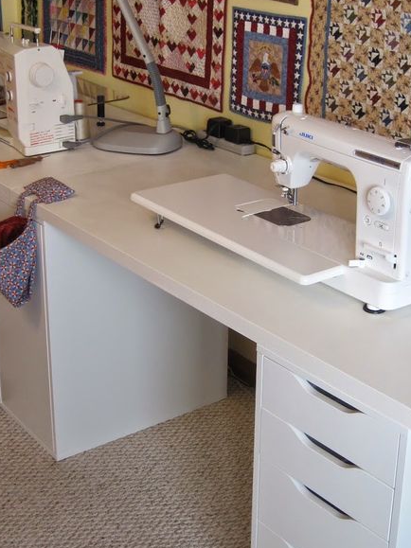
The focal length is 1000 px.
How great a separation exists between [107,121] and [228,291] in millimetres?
1272

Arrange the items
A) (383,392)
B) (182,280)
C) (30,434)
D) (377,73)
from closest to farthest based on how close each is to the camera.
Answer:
(383,392) → (182,280) → (377,73) → (30,434)

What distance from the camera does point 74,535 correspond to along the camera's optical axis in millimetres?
2472

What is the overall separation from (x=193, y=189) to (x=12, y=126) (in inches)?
30.0

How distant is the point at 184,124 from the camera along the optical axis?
3096 millimetres

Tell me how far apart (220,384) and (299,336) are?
124cm

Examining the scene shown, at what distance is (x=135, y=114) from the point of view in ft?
10.6

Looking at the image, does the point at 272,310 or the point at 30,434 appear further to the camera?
the point at 30,434

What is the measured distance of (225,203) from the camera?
2.18 m

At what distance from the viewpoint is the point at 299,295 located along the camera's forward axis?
1.93 m

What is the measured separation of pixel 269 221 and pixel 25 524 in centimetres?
102

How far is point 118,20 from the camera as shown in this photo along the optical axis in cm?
325

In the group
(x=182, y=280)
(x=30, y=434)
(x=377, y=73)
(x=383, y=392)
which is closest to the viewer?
(x=383, y=392)

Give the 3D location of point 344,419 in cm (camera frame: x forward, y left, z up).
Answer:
(172, -23, -25)

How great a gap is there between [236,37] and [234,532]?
1.33 meters

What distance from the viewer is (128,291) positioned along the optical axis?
267 cm

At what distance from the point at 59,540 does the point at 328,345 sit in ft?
3.43

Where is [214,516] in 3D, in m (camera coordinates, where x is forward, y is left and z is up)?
(2.54, -0.02, -0.60)

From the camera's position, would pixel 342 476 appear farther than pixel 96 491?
No

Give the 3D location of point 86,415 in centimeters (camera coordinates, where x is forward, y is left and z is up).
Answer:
(274, 32, -38)

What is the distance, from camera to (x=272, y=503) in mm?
1944

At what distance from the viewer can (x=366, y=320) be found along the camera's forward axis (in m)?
1.84
